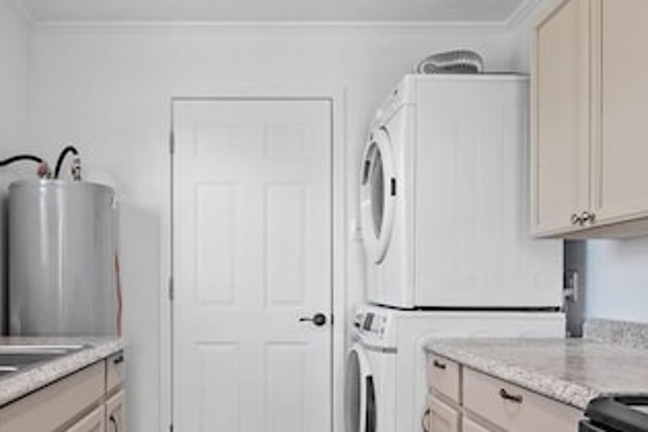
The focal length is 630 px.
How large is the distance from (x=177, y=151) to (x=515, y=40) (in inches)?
70.4

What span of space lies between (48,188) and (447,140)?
5.51 ft

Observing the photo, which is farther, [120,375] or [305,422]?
[305,422]

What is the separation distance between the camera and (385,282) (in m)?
2.69

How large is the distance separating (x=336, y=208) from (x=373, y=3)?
0.98 m

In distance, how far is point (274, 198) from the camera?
3233 mm

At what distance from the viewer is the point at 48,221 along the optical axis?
261cm

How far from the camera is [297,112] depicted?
3.30 meters

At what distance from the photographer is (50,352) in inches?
75.3

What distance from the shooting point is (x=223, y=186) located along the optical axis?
3.22 m

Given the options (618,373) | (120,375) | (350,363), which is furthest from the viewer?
(350,363)

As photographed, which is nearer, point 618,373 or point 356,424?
point 618,373

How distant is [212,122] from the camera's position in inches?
128

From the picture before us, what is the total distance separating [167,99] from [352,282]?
52.7 inches

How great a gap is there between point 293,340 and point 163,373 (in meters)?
0.69

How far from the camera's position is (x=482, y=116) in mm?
2607

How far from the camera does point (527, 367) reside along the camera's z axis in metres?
1.65

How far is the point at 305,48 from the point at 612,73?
5.89 ft

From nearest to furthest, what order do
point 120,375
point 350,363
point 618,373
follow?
point 618,373, point 120,375, point 350,363

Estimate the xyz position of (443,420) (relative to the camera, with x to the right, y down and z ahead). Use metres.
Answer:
(0.41, 0.72, 2.20)

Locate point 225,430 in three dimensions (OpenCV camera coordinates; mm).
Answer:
(-509, 1106, 3088)

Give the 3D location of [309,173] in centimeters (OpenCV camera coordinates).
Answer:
(-8, -21, 327)

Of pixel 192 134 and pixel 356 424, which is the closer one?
pixel 356 424
